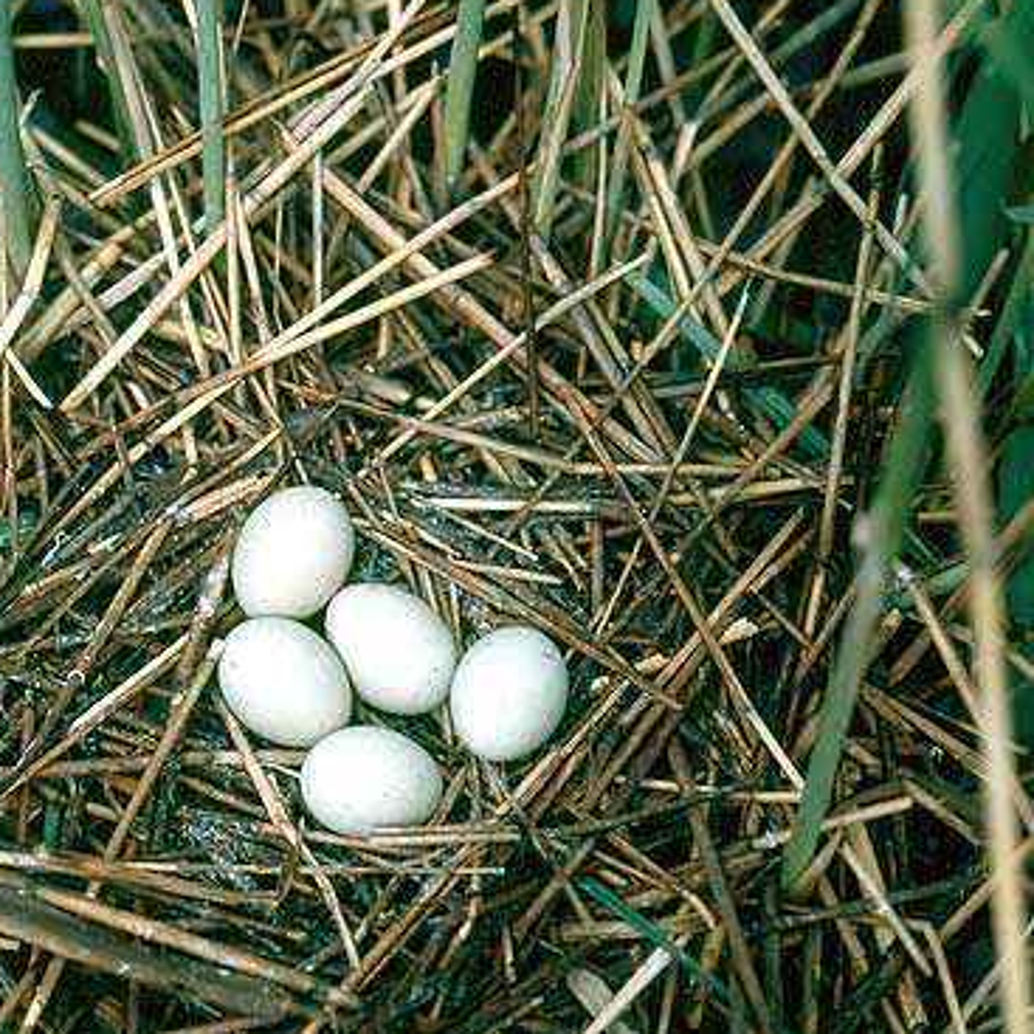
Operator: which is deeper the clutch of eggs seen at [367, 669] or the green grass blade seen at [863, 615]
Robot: It would be the clutch of eggs.
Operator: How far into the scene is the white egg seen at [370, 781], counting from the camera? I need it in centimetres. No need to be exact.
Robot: I'd estimate 91 centimetres.
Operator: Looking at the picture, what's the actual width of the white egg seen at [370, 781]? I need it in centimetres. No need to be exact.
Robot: Somewhere near 4 centimetres.
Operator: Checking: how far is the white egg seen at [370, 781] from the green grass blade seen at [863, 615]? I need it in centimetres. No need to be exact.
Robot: Roughly 25 centimetres in a straight line.
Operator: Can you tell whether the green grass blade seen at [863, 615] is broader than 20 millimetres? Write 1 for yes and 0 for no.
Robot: 0
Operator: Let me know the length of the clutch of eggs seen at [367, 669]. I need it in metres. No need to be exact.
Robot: That's around 0.13 metres.
